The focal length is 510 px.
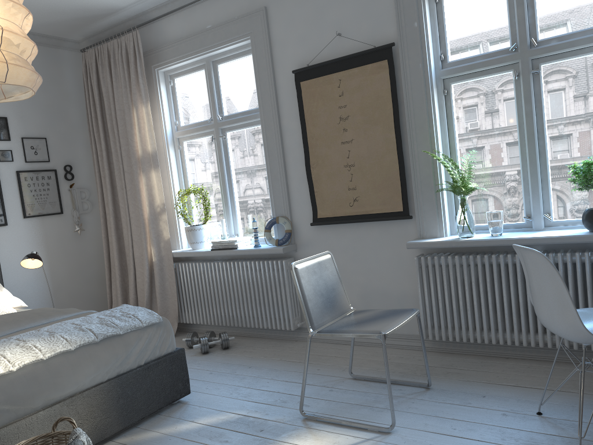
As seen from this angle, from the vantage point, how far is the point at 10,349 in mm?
2351

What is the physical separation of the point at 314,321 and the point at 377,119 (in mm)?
1492

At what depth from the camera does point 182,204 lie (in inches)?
180

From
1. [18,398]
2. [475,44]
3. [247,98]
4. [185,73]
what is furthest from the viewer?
[185,73]

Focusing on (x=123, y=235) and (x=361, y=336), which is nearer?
(x=361, y=336)

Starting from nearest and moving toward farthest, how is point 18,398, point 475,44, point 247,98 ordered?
1. point 18,398
2. point 475,44
3. point 247,98

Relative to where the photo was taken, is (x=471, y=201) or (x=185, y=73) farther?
(x=185, y=73)

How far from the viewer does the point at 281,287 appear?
396cm

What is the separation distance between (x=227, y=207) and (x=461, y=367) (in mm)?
2291

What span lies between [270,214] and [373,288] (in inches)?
43.1

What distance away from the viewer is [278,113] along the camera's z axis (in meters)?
3.87

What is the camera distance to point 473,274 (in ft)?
10.1

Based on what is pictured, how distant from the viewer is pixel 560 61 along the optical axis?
9.53 ft

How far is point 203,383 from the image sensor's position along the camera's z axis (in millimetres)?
3305

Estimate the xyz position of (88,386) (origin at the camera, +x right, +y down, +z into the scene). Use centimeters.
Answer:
(-103, 76, 253)

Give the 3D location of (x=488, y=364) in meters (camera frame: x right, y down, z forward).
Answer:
(1.14, 0.79, 3.06)

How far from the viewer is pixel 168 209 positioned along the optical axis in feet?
15.3

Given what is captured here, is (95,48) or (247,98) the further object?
(95,48)

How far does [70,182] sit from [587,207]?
4.29m

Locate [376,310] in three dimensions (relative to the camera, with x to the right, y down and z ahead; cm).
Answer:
(45, 43, 285)

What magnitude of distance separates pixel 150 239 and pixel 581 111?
342 cm

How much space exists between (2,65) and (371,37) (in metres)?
2.45

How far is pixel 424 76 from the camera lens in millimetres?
3216
